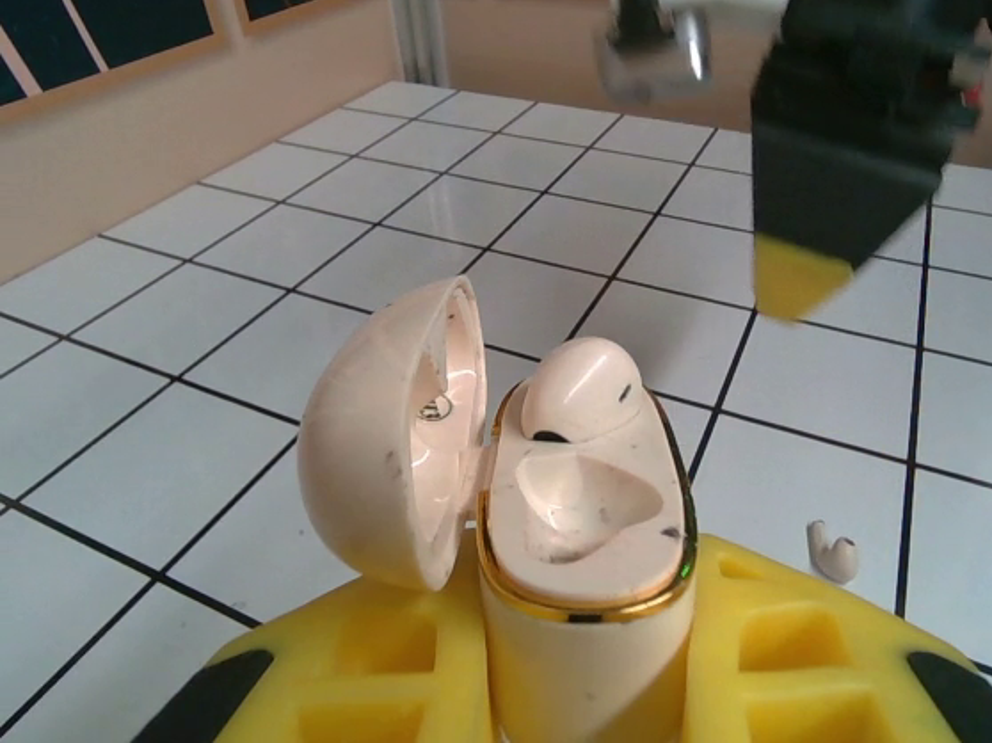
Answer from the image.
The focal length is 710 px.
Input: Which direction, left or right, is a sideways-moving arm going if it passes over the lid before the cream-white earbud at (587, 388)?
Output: right
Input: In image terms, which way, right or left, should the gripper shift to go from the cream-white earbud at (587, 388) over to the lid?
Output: left
